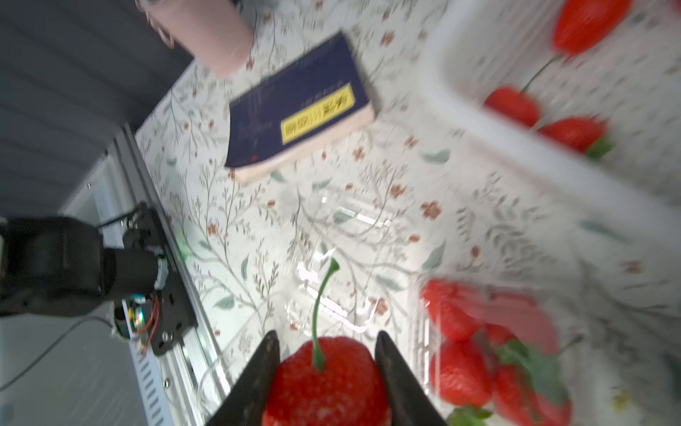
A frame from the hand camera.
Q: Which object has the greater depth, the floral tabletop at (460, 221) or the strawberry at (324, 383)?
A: The floral tabletop.
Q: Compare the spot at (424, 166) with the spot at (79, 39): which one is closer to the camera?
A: The spot at (424, 166).
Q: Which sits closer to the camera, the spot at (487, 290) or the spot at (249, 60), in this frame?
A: The spot at (487, 290).
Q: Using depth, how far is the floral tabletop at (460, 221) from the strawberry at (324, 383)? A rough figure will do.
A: 19 cm.
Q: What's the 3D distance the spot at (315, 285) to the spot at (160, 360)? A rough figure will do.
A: 23 cm.
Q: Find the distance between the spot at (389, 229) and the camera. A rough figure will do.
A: 23 cm.
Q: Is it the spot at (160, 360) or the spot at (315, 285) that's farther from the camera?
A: The spot at (160, 360).
